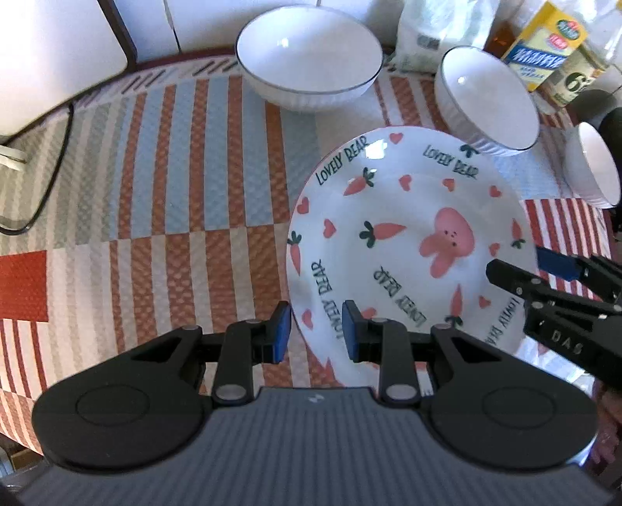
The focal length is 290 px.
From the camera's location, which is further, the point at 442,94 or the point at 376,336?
the point at 442,94

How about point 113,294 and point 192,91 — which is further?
point 192,91

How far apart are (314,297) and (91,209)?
0.691ft

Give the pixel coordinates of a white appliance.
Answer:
[51, 51]

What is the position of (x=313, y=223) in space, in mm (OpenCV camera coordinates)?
(-1, -11, 172)

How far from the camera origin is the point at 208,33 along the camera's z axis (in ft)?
0.766

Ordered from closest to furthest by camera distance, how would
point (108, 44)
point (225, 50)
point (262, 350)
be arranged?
point (262, 350)
point (108, 44)
point (225, 50)

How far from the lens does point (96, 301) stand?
18.7 cm

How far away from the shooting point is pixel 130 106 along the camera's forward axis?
225 mm

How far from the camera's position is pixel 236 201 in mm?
218

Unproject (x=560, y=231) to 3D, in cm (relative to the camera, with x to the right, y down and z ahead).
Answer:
(29.3, -1.2, 25.7)

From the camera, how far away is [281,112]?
23.9 centimetres

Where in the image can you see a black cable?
(51, 183)

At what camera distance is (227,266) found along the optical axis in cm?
20.7

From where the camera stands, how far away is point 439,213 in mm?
212

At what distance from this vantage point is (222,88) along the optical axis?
0.238 m

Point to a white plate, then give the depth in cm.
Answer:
(408, 249), 20.4 cm

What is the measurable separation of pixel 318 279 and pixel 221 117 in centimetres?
16.9

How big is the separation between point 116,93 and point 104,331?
0.237 metres

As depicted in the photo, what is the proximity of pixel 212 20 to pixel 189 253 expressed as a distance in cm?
23.3
